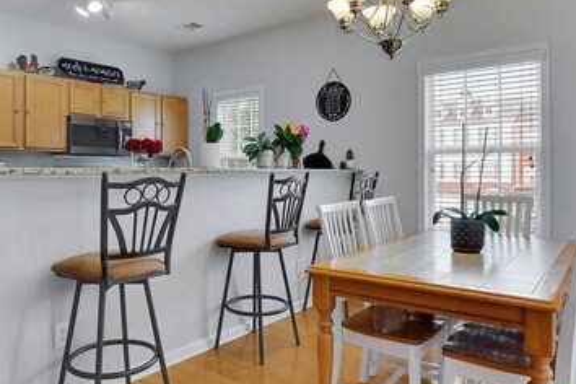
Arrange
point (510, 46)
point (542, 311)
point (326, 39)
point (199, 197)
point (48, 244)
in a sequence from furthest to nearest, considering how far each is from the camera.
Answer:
1. point (326, 39)
2. point (510, 46)
3. point (199, 197)
4. point (48, 244)
5. point (542, 311)

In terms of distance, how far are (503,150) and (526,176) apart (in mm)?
258

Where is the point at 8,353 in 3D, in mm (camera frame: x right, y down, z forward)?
(-1237, 712, 2083)

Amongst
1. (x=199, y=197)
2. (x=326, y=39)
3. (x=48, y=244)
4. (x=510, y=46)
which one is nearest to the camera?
(x=48, y=244)

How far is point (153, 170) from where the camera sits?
238 cm

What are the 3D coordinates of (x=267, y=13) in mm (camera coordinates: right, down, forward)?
(-213, -1776, 4714)

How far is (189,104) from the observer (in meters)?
6.07

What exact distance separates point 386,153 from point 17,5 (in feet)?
12.2

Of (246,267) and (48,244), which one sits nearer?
(48,244)

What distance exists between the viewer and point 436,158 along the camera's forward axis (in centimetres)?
419

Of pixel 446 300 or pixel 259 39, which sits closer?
pixel 446 300

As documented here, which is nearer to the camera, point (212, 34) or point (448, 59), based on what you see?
point (448, 59)

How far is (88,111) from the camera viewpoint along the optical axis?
4.98 meters

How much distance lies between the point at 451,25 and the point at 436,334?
285cm

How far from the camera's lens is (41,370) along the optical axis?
2210 millimetres

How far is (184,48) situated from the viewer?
592 centimetres

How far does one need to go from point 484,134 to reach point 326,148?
1.52 m

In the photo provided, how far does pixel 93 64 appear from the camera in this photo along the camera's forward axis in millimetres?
5228

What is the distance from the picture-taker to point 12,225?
2.05 m

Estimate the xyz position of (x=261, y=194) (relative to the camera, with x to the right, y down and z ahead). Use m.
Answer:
(-0.20, 0.01, 3.45)

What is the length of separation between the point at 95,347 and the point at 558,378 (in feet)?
6.07

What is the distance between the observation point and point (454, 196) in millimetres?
4111

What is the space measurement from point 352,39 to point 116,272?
347 cm
